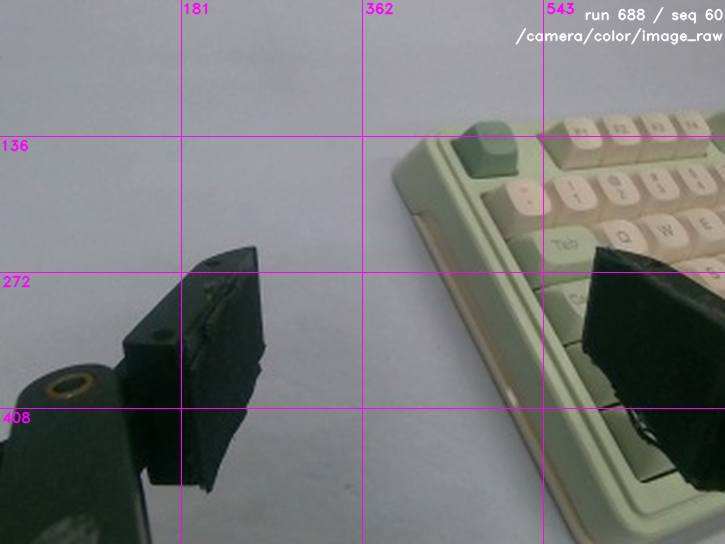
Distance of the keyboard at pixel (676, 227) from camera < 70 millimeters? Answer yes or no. no
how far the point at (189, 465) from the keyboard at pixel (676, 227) about 166 millimeters
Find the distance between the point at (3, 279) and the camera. about 150 millimeters
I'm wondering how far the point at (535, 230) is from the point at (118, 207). about 143 millimeters
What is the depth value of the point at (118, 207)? about 175 millimeters
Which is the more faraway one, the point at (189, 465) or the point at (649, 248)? the point at (649, 248)
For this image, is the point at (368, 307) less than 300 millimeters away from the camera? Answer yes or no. yes
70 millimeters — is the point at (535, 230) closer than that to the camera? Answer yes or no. no
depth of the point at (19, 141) about 188 millimeters
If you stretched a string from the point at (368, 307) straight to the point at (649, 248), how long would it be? about 94 millimeters
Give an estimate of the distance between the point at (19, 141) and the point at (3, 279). about 67 millimeters
